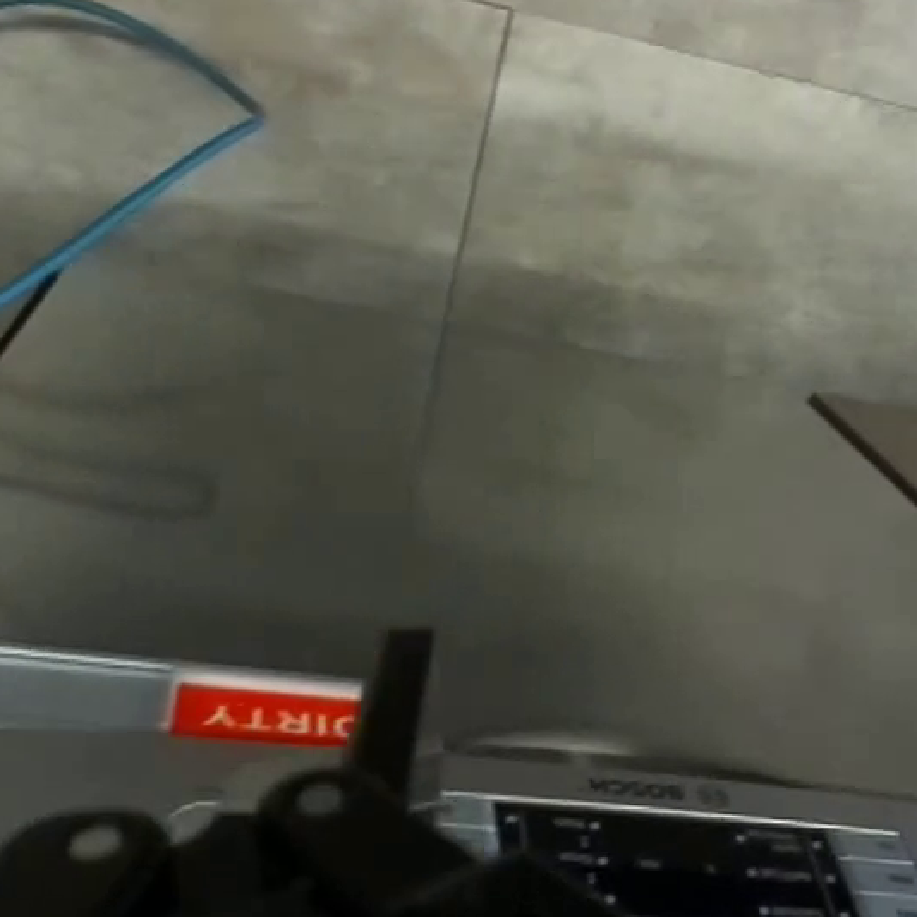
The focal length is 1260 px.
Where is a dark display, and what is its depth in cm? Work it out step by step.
Position in the image: (672, 866)
Edges: (535, 855), (842, 882)
Size in pixels = √((842 − 535)² + (882 − 855)²) = 308 px
Real size ≈ 10.6 cm
Distance from the camera = focal length × real size ÷ size in pixels = 1260 × 10.6 ÷ 308 = 43.4 cm
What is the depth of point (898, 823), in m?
0.463
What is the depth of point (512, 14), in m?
1.012
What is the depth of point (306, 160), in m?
1.040
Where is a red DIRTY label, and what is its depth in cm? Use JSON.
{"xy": [222, 711], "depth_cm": 44.6}
